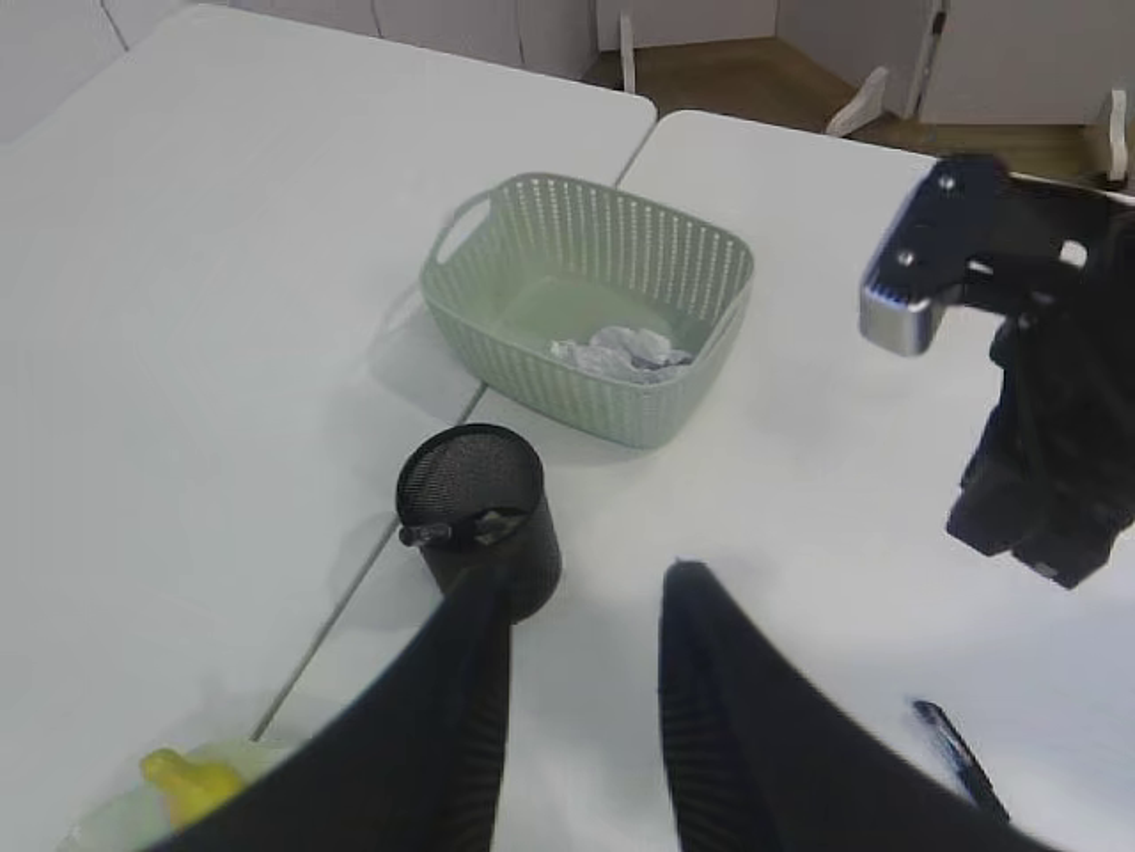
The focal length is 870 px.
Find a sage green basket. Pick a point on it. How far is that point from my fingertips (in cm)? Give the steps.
Where the fingertips would meet: pixel (585, 625), depth: about 12.0 cm
Sage green basket: pixel (564, 258), depth: about 69.5 cm
Forward = object depth - fingertip depth = 69.5 - 12.0 = 57.5 cm
Right of the fingertips: about -0.5 cm
Down from the fingertips: about -14.1 cm
Distance = sqrt(forward^2 + right^2 + down^2) = sqrt(57.5^2 + (-0.5)^2 + (-14.1)^2) = 59.2 cm
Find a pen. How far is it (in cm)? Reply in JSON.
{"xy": [960, 755], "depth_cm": 46.6}
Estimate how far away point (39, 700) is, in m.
0.54
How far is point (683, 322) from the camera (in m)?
0.66
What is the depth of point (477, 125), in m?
0.84
